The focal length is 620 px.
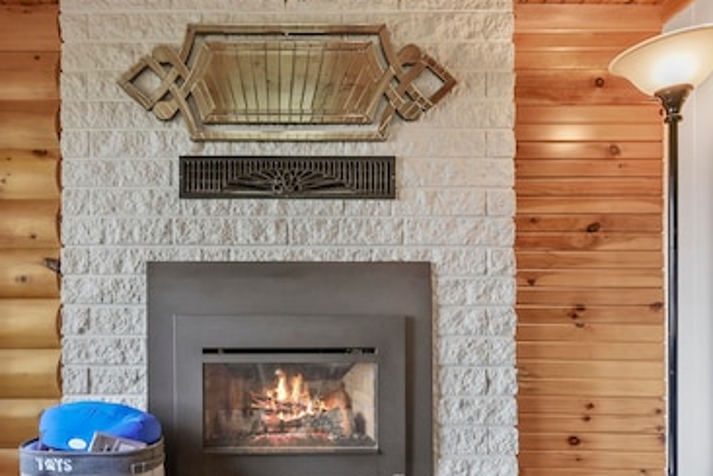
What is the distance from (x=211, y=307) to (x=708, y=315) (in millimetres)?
1747

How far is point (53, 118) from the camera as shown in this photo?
2275 mm

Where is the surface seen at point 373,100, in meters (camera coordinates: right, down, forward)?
(0.05, -0.49, 2.35)

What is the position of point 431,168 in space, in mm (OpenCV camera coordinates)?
(265, -245, 2383)

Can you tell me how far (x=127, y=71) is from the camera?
2277mm

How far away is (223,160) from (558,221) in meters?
1.30

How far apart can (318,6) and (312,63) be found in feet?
0.68

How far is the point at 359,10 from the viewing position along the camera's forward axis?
2415 millimetres

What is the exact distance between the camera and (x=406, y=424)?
2238mm

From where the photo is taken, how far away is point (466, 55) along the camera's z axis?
2.45 meters

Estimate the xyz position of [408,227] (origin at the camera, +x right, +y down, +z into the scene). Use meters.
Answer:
(0.18, -0.03, 2.35)

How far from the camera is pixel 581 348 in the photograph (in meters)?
2.49

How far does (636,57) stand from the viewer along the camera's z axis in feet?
6.79

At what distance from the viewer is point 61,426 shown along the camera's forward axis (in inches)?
70.0

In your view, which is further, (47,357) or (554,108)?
(554,108)

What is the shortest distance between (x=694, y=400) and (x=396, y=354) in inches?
42.9

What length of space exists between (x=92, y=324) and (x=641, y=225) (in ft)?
6.93

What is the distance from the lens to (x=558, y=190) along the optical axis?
2545mm

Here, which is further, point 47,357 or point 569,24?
point 569,24

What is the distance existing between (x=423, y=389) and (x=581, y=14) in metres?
1.55
